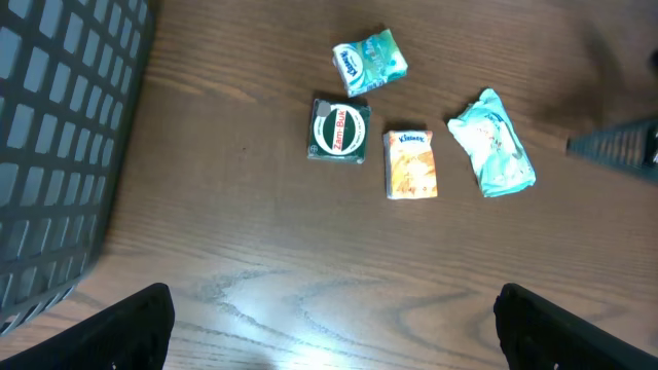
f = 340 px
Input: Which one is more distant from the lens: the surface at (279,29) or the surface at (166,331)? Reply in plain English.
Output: Of the surface at (279,29) and the surface at (166,331), the one farther from the camera is the surface at (279,29).
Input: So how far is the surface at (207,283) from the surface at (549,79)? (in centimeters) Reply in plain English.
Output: Between the surface at (207,283) and the surface at (549,79), the distance is 47.6 cm.
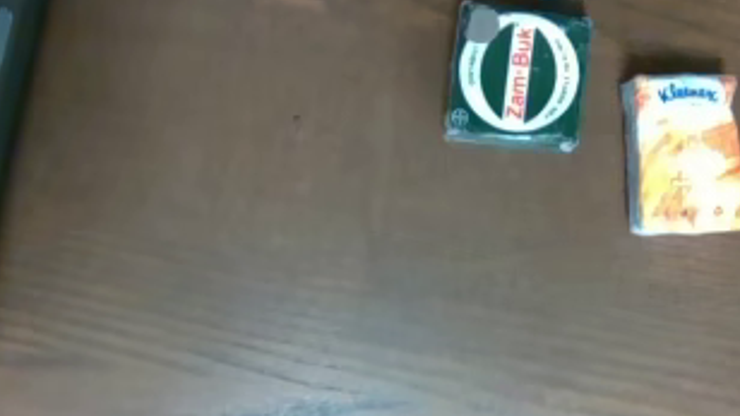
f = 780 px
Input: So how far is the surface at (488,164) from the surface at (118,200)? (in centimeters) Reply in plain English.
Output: Between the surface at (488,164) and the surface at (118,200), the distance is 17.5 cm.
